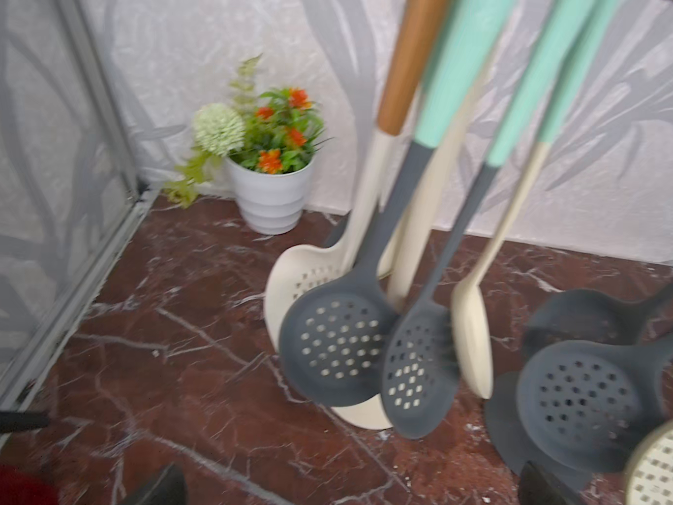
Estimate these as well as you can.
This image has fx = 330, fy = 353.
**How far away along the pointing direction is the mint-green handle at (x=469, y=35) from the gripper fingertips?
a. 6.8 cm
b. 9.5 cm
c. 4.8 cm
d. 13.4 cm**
b. 9.5 cm

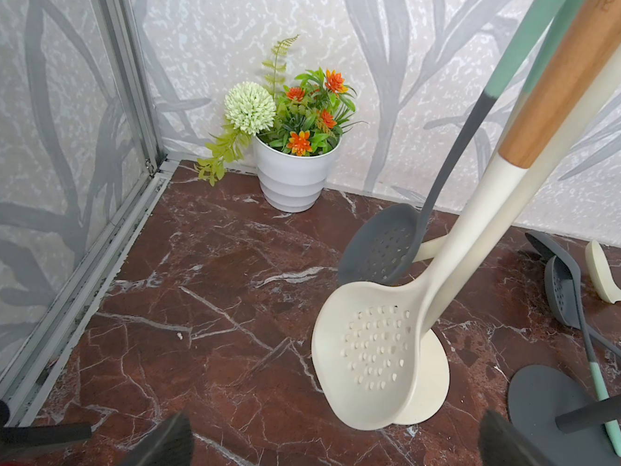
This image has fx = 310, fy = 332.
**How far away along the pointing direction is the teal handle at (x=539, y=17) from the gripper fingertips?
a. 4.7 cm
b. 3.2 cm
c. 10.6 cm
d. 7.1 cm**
c. 10.6 cm

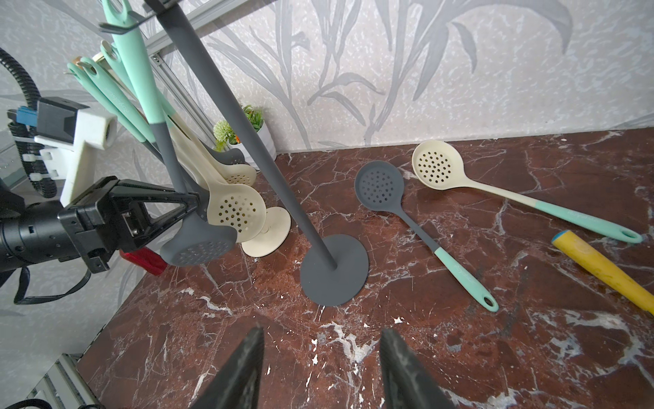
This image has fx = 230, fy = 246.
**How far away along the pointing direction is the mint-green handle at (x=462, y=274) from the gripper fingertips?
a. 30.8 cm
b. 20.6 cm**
b. 20.6 cm

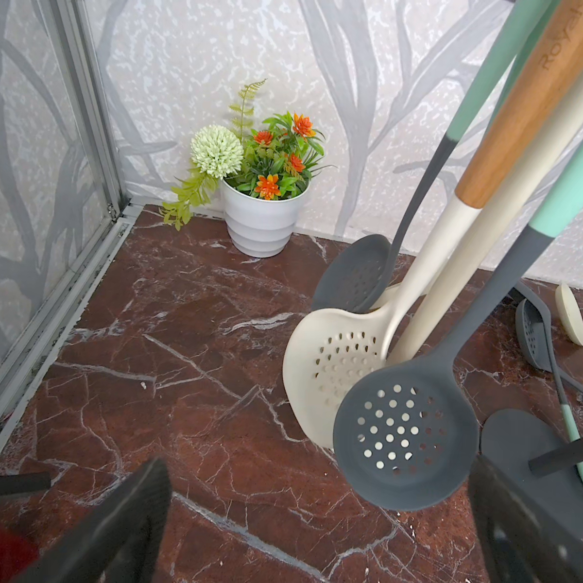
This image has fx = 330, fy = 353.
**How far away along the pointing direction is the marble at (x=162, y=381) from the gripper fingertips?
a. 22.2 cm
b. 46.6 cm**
a. 22.2 cm

